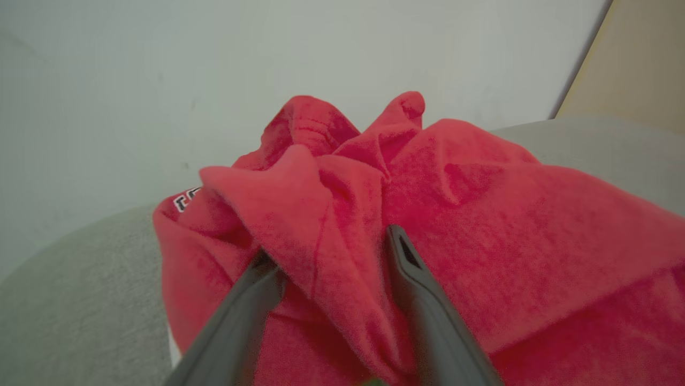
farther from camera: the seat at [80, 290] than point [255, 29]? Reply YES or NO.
NO
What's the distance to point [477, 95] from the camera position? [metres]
0.618 metres
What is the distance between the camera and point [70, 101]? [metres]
0.292 metres
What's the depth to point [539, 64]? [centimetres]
66.2 centimetres
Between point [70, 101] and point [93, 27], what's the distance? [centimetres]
9.0 centimetres
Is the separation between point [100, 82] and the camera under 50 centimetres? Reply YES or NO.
YES
